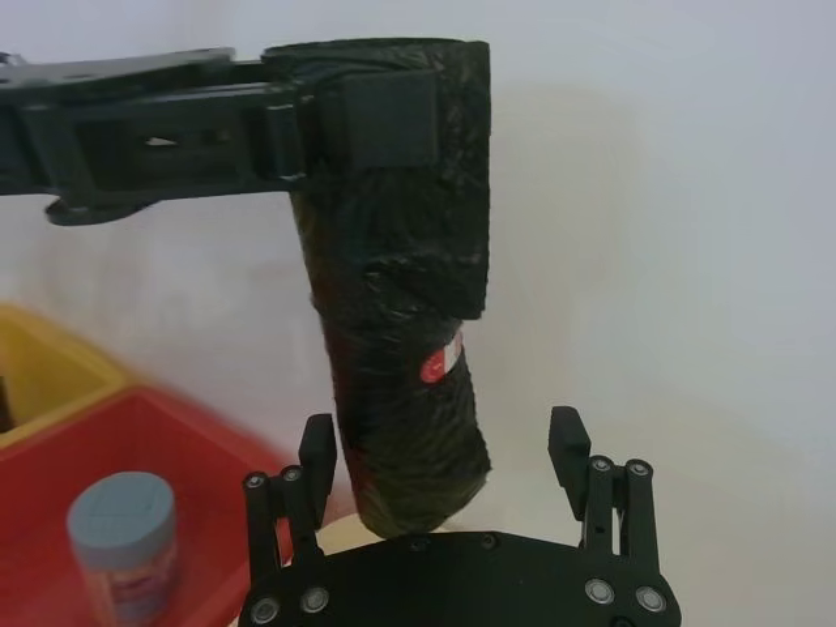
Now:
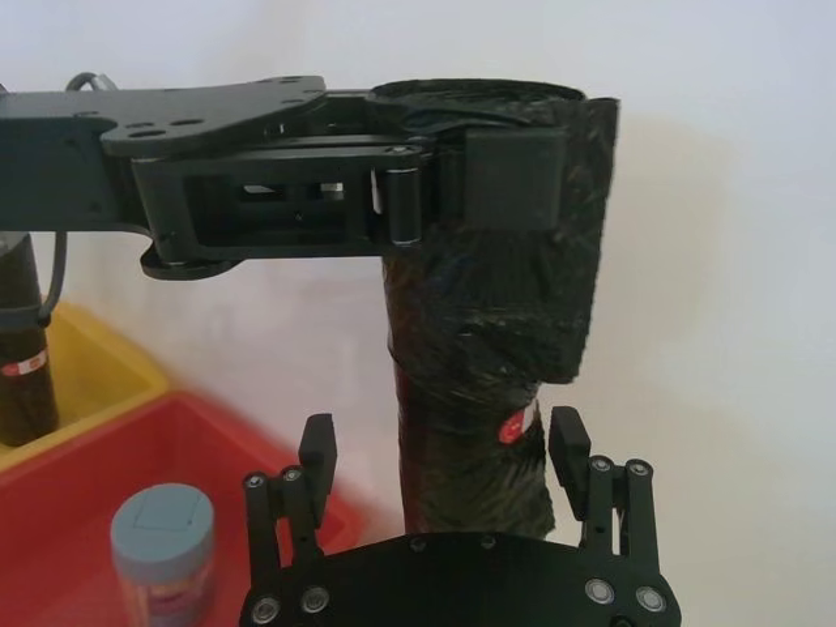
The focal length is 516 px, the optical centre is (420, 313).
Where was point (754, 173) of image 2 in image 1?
[649, 129]
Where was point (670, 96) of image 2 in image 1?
[570, 61]
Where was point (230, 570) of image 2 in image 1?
[197, 555]
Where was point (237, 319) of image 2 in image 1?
[188, 309]
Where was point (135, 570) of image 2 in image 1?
[95, 556]
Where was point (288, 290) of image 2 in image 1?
[235, 276]
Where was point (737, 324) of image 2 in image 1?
[648, 274]
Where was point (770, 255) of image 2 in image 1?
[670, 206]
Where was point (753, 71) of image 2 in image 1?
[639, 34]
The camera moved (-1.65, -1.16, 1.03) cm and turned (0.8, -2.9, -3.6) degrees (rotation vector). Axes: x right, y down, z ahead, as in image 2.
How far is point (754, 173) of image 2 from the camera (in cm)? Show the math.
Same point in image 1: (649, 129)
Lens distortion: small
With the camera's turn undone = (649, 129) rotated by (-0.8, 2.9, 3.6) degrees = (691, 148)
Shift in x = 691 − 754 = -63 px
Pixels from centre = 691 − 420 = 271 px
Depth = (focal length × move right − pixels from centre × move ahead) / shift = (516 × (-1.65) − 271 × 1.03) / (-63) = (-851.4 − 279.13) / (-63) = -1130.53 / (-63) = 17.9 cm
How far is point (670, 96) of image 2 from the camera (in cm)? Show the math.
Same point in image 1: (570, 61)
Lens distortion: small
With the camera's turn undone = (570, 61) rotated by (-0.8, 2.9, 3.6) degrees = (613, 76)
Shift in x = 613 − 670 = -57 px
Pixels from centre = 613 − 420 = 193 px
Depth = (focal length × move right − pixels from centre × move ahead) / shift = (516 × (-1.65) − 193 × 1.03) / (-57) = (-851.4 − 198.79) / (-57) = -1050.19 / (-57) = 18.4 cm
